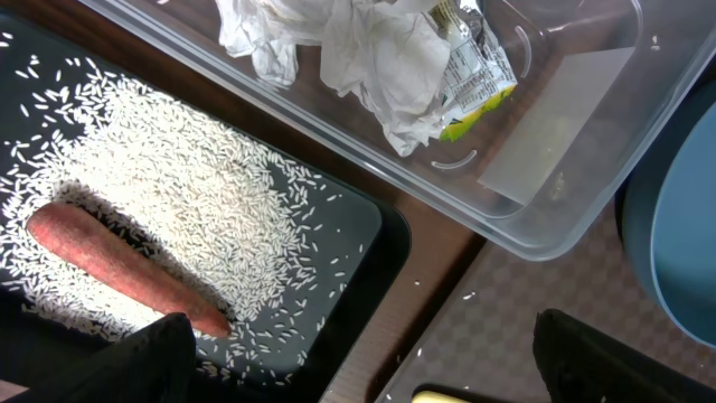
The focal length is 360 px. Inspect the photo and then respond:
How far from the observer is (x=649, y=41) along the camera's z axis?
0.519ft

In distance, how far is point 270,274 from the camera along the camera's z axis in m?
0.242

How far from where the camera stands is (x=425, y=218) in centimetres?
24.9

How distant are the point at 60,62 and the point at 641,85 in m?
0.291

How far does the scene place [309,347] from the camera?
261 millimetres

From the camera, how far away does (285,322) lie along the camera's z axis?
25.3 cm

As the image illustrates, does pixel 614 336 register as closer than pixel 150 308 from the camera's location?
No

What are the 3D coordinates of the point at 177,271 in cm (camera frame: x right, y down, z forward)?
(-11.8, 4.5, 23.3)

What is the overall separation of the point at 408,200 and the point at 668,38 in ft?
0.495

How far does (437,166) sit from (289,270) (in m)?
0.120

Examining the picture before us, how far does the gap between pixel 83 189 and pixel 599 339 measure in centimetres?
25.9

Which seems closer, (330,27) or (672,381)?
(672,381)

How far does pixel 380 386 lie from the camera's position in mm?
280

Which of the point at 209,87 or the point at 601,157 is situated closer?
the point at 601,157

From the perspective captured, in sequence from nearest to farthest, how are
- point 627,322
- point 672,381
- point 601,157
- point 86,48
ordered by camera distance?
point 672,381 → point 601,157 → point 86,48 → point 627,322

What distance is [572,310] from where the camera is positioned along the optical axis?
280 millimetres

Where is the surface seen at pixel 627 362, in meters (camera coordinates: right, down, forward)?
(0.048, 0.029, 0.065)

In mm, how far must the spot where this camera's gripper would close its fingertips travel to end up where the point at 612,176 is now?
127

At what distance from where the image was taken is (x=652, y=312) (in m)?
0.290

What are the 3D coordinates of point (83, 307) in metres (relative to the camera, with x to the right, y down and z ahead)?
(-0.179, 0.068, 0.232)

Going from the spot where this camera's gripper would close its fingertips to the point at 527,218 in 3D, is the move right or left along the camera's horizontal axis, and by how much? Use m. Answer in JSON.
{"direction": "right", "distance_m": 0.078}

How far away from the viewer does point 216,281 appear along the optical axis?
0.782ft

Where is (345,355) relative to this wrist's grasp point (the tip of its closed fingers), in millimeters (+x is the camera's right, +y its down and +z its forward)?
(-9, 69, 148)

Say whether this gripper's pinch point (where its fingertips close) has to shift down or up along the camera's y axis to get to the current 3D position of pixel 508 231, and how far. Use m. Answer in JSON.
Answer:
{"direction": "up", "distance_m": 0.021}

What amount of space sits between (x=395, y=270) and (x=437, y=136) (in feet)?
0.294

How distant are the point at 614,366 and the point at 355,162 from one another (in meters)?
0.173

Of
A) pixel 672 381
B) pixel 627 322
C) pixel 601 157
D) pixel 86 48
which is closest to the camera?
pixel 672 381
